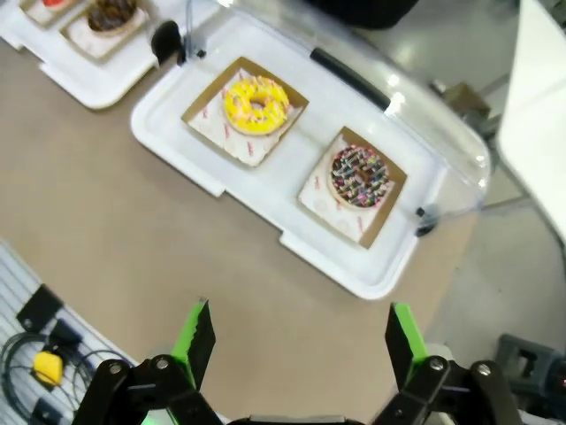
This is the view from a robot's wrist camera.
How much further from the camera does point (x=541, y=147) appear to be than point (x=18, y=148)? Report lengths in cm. About 30.4cm further away.
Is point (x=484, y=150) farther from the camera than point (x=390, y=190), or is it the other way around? point (x=390, y=190)
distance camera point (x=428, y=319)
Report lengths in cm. It's 49.6cm away.
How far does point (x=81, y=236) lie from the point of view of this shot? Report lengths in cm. Around 38.9cm.
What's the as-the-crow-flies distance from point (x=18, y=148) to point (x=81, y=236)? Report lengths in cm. About 19.9cm.
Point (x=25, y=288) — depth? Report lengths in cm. I'd say 47.0cm.
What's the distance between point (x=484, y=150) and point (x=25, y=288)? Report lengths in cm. It's about 80.9cm.
